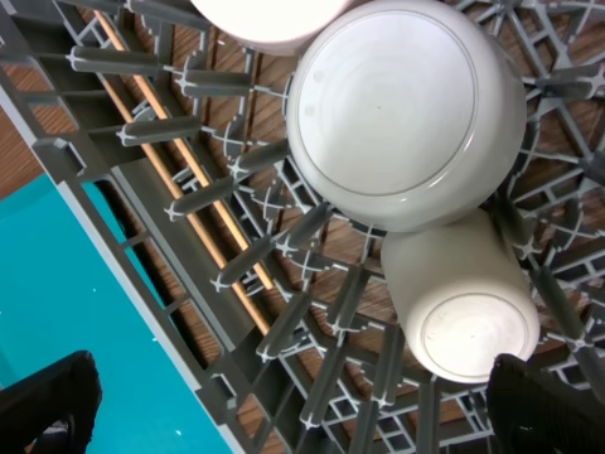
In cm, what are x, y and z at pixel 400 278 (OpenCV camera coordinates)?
(4.9, 2.5, 20.6)

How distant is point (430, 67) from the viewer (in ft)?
0.55

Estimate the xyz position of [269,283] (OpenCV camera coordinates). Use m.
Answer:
(-0.025, 0.042, 0.310)

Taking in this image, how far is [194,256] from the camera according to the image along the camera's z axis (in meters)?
0.31

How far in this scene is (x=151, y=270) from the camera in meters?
0.38

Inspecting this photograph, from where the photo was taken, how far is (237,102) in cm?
30.0

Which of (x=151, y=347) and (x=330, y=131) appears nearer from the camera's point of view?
(x=330, y=131)

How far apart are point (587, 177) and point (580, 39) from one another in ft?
0.25

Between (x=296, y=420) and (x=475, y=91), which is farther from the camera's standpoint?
(x=296, y=420)

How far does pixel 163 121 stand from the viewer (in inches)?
10.52

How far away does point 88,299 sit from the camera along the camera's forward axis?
16.36 inches

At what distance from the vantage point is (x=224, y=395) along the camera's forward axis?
0.28m

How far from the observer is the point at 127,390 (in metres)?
0.44

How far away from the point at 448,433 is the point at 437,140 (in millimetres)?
257

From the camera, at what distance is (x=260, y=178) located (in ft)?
1.00

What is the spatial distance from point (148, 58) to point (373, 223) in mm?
208

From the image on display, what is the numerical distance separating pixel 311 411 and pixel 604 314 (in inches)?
7.35

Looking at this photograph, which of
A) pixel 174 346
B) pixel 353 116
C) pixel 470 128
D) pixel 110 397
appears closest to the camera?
pixel 470 128

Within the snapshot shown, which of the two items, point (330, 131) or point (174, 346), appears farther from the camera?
point (174, 346)

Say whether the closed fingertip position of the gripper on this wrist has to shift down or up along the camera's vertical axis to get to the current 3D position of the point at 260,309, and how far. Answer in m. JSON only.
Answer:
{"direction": "down", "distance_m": 0.034}

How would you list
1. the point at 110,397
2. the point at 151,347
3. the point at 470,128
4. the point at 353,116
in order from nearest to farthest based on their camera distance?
the point at 470,128 < the point at 353,116 < the point at 151,347 < the point at 110,397

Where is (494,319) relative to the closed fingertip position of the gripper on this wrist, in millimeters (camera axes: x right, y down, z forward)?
(84, 5, 80)

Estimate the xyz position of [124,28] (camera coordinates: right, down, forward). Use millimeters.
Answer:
(-133, -149, 300)

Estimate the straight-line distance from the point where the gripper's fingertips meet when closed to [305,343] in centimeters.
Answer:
25.2

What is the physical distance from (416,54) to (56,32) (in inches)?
11.09

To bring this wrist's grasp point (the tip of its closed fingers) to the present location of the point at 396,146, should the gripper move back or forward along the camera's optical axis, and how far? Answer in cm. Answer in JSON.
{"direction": "forward", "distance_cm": 7.8}

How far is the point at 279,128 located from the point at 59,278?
297 mm
